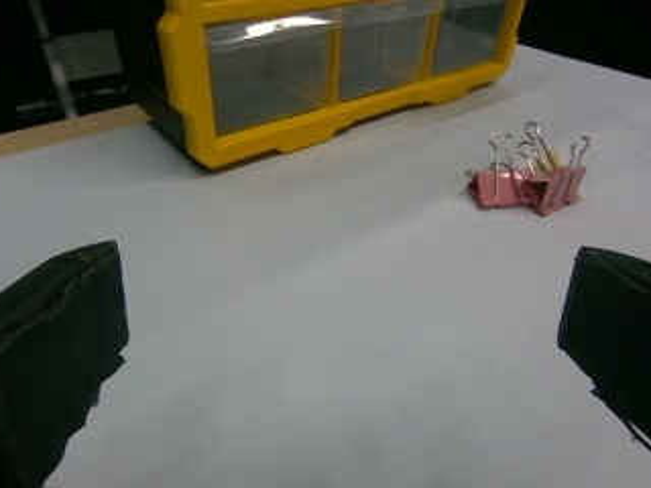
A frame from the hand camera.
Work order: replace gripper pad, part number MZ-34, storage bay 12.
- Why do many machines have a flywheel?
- A flywheel stores rotational energy and helps keep the machine's speed steady.
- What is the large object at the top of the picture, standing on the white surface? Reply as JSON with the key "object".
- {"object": "storage organizer with clear drawers"}
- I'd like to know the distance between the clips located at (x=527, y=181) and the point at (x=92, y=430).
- Around 12.1 in
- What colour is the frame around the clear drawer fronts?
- Yellow
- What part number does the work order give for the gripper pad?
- The part number for the gripper pad is MZ-34.
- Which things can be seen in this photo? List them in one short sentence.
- The photo shows a drawer organizer, a small group of binder clips, a white work surface and two dark gripper fingers.
